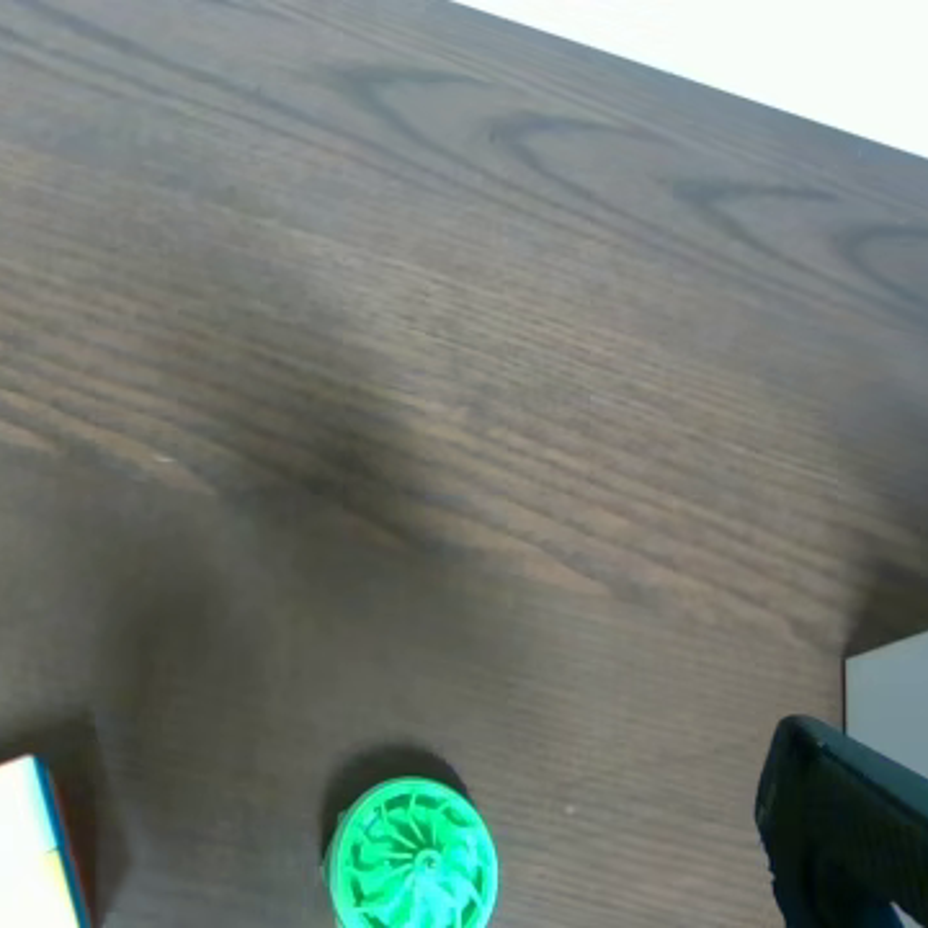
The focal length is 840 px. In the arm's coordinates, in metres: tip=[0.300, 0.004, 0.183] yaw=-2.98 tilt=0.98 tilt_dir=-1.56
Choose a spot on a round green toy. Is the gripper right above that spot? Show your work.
Round green toy: at (413, 854)
Spot straight below the gripper: (206, 863)
Gap right in the picture ≈ 0.059 m
Gap up in the picture ≈ 0.003 m
Picture right, in the arm's axes = (cos(yaw), sin(yaw)) = (cos(-2.98), sin(-2.98)) = (-0.987, -0.161)
Picture up, in the arm's axes = (-sin(yaw), cos(yaw)) = (0.161, -0.987)
Move = gap right × picture right + gap up × picture up = 0.059 × (-0.987, -0.161) + 0.003 × (0.161, -0.987) = (-0.058, -0.012) m
Target = tip + move = (0.300, 0.004) + (-0.058, -0.012) = (0.242, -0.008) m
Distance to move = √((-0.058)² + (-0.012)²) = 0.059 m
Lined up (within 0.02 m)? 0.059 ≥ 0.02, so no
